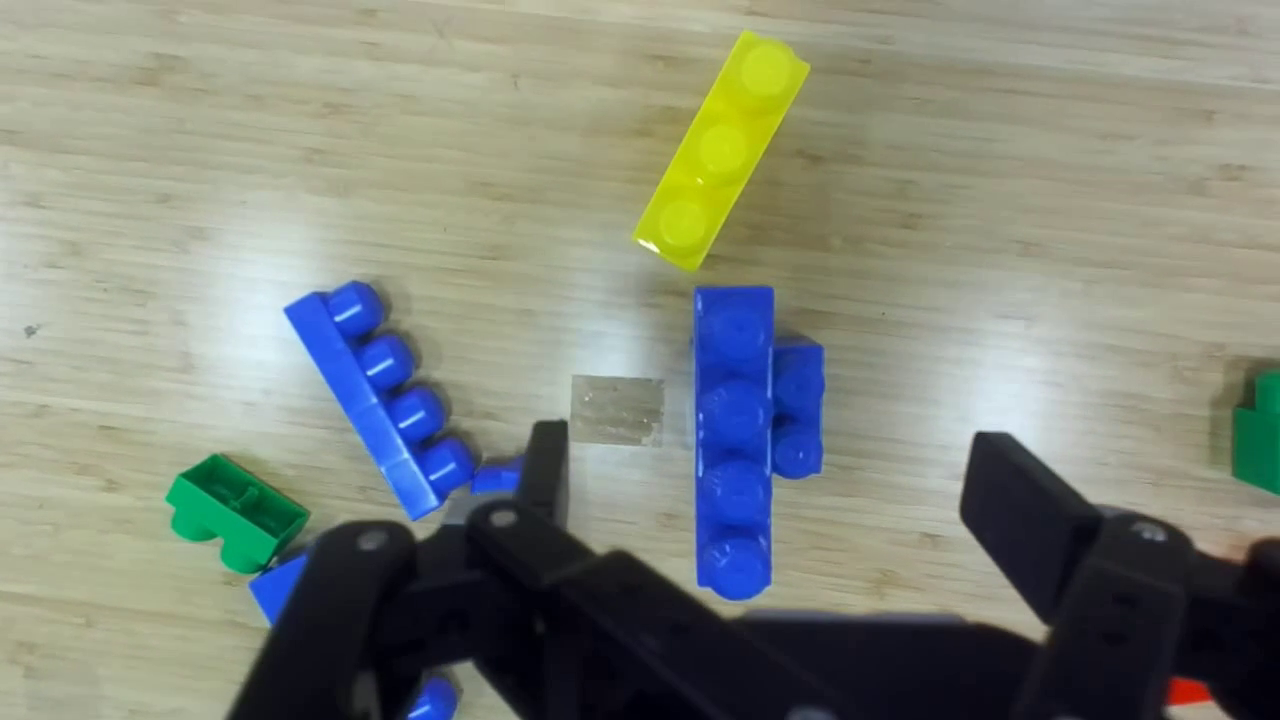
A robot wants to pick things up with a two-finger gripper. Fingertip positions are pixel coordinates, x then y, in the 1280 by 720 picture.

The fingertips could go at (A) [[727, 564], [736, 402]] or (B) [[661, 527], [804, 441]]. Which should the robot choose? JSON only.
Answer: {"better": "B", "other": "finger_hits_object"}

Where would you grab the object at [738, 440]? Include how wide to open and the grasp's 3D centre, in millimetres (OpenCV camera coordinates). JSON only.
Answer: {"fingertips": [[669, 427], [792, 426]], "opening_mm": 51, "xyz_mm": [38, 26, 309]}

